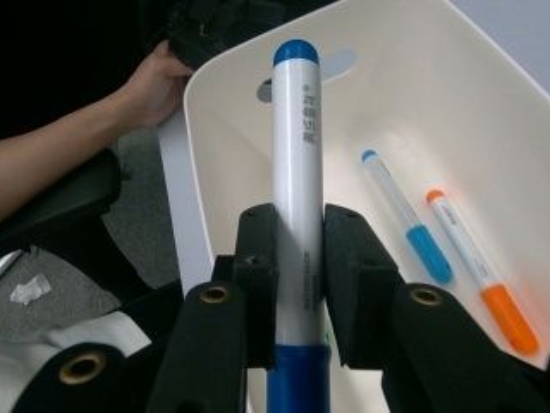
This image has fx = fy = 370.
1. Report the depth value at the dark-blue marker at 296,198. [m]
0.100 meters
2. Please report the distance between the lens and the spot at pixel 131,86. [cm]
39.0 centimeters
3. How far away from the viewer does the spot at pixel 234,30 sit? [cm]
38.0 centimeters
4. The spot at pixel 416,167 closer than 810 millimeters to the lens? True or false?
true
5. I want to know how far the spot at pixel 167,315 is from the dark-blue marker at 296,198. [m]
0.400 meters
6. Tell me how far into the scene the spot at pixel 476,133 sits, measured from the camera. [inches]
10.2 inches
